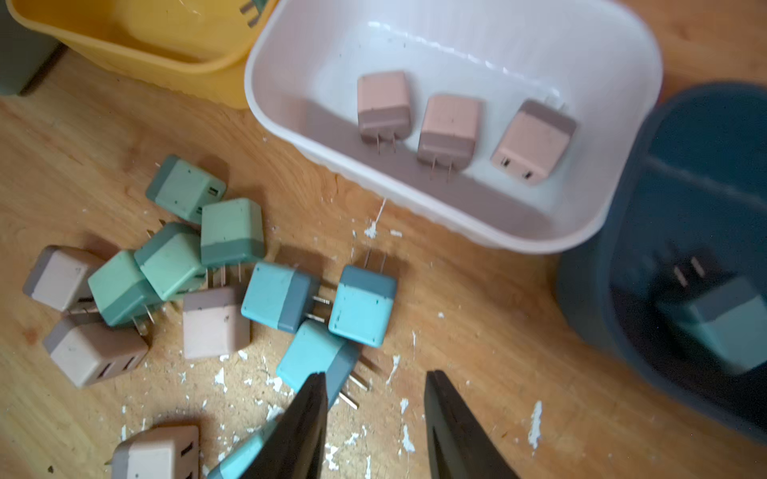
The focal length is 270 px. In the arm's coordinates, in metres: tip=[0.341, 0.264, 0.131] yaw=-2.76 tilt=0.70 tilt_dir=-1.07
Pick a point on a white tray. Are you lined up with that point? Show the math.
White tray: at (602, 54)
Going straight down, the gripper lands at: (390, 341)
Error right in the image ≈ 0.147 m
Error up in the image ≈ 0.181 m
Image right, in the arm's axes = (cos(yaw), sin(yaw)) = (cos(-2.76), sin(-2.76)) = (-0.928, -0.372)
Image up, in the arm's axes = (-sin(yaw), cos(yaw)) = (0.372, -0.928)
Move = error right · image right + error up · image up = 0.147 · (-0.928, -0.372) + 0.181 · (0.372, -0.928) = (-0.069, -0.223) m
Target = tip + move = (0.341, 0.264) + (-0.069, -0.223) = (0.272, 0.041) m
Length of the move = √((-0.069)² + (-0.223)²) = 0.233 m
Lined up (within 0.02 m)? 0.233 ≥ 0.02, so no
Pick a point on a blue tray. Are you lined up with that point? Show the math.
Blue tray: at (589, 282)
Going straight down, the gripper lands at: (390, 341)
Error right in the image ≈ 0.109 m
Error up in the image ≈ 0.037 m
Image right, in the arm's axes = (cos(yaw), sin(yaw)) = (cos(-2.76), sin(-2.76)) = (-0.928, -0.372)
Image up, in the arm's axes = (-sin(yaw), cos(yaw)) = (0.372, -0.928)
Move = error right · image right + error up · image up = 0.109 · (-0.928, -0.372) + 0.037 · (0.372, -0.928) = (-0.087, -0.075) m
Target = tip + move = (0.341, 0.264) + (-0.087, -0.075) = (0.254, 0.189) m
Length of the move = √((-0.087)² + (-0.075)²) = 0.115 m
Lined up (within 0.02 m)? 0.115 ≥ 0.02, so no
